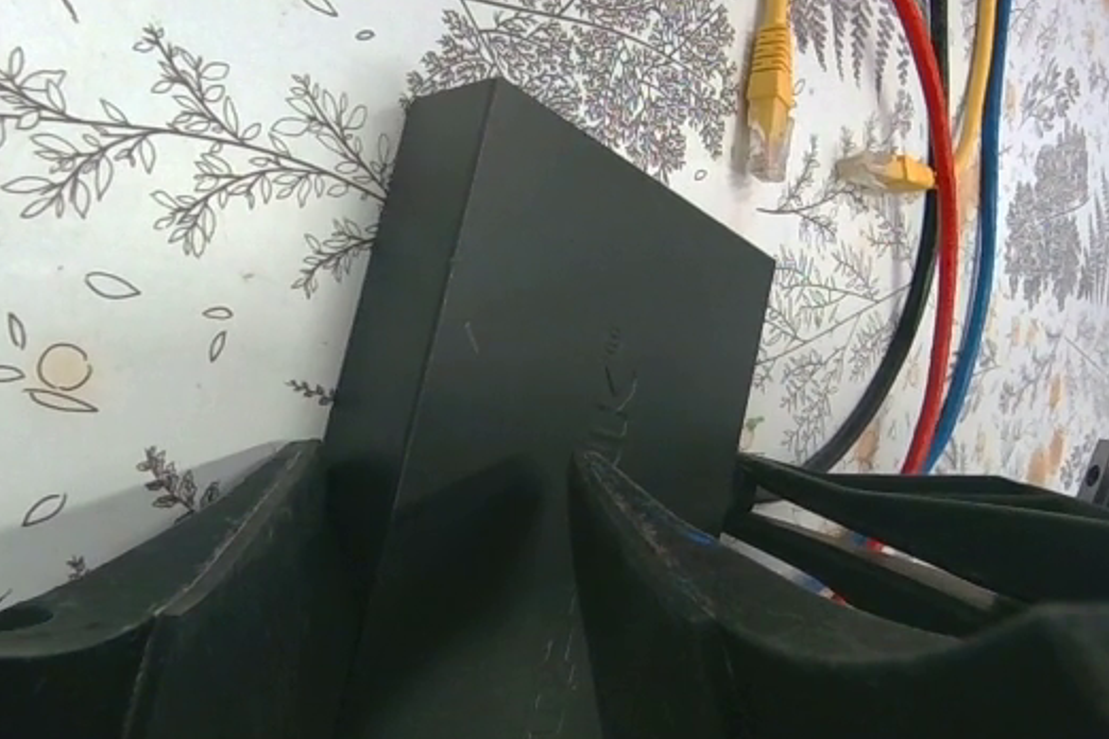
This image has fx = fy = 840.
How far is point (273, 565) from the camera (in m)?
0.104
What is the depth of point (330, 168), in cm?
15.2
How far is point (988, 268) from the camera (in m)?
0.377
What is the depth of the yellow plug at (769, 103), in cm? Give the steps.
Physical size ≈ 4.4 cm
Edges: (769, 24), (769, 181)
Apparent size = 181 − 24 = 157 px
Depth = focal length × physical size / apparent size = 840 × 4.4 / 157 = 23.5 cm
